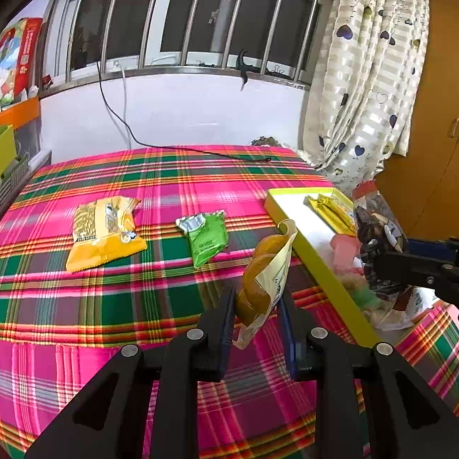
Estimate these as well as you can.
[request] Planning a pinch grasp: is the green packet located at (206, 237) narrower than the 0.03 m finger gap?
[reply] No.
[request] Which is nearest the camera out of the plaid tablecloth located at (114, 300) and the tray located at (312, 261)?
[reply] The plaid tablecloth.
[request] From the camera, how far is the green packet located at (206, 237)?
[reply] Approximately 23.8 cm.
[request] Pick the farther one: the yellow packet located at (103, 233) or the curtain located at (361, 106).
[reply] The curtain.
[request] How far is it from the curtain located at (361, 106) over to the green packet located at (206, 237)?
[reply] Approximately 80.8 cm.
